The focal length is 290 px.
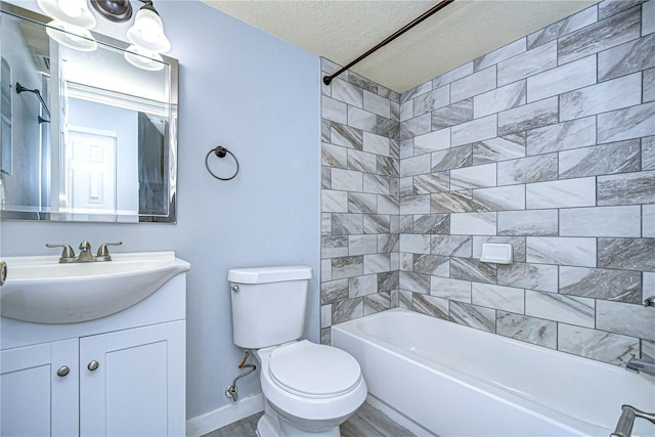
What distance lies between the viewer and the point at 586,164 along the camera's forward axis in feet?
5.09

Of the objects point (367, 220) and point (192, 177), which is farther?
point (367, 220)

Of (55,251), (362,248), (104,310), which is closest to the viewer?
(104,310)

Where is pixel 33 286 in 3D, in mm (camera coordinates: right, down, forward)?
(-847, 194, 834)

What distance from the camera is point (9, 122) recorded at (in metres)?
1.15

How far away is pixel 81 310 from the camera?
37.0 inches

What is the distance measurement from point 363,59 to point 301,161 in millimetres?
864

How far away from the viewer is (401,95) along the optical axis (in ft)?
8.43

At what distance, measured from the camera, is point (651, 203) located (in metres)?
1.37

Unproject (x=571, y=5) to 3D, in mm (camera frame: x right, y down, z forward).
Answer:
(1304, -1137, 1548)

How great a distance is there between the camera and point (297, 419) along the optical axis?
1.19 m

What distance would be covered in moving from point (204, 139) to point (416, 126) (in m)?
1.68

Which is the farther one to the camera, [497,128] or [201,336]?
[497,128]

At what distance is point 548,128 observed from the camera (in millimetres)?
1688

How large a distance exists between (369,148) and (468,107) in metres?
0.75

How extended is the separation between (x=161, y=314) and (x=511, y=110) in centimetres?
223

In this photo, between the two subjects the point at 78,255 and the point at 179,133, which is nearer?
the point at 78,255

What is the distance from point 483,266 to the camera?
1.97m

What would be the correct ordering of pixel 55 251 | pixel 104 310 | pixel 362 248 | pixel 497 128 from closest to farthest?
pixel 104 310
pixel 55 251
pixel 497 128
pixel 362 248

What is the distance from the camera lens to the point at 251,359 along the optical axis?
68.5 inches

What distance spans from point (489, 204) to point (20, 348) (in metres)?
2.34

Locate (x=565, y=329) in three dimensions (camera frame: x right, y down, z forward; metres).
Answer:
(1.32, 0.61, 1.61)

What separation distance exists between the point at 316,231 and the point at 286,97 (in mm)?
919
